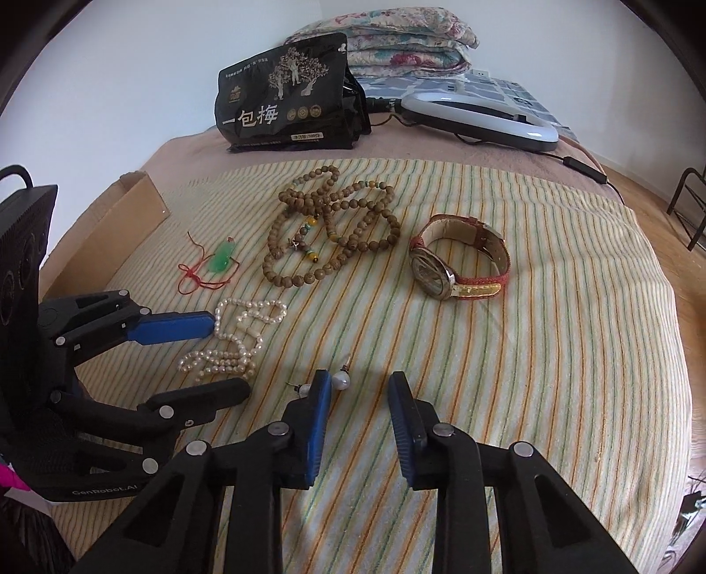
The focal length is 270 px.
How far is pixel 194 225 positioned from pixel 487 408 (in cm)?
28.5

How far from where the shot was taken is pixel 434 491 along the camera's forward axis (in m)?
0.09

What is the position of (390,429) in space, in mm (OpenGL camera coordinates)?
(16, -54, -110)

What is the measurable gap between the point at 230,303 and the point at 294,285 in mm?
46

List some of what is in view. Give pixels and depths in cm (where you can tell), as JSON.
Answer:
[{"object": "watch", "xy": [459, 261], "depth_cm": 15.8}, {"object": "striped cloth", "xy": [551, 353], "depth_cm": 11.5}, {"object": "wooden floor", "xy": [636, 186]}]

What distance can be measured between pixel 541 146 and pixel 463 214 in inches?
8.62

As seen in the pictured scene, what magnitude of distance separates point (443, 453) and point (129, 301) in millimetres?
190

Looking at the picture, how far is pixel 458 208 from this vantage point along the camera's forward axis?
0.18 metres

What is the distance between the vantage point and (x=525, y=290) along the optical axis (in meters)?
0.14

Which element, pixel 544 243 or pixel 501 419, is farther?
pixel 544 243

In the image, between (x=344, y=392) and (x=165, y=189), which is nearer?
(x=344, y=392)

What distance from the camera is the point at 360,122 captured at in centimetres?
28.6

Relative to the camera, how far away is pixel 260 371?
13.5cm

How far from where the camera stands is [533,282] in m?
0.14

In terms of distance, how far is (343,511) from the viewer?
0.09m

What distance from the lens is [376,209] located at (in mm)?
187

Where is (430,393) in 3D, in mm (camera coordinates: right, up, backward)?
(35, -40, -117)

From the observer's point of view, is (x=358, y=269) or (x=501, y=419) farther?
(x=358, y=269)
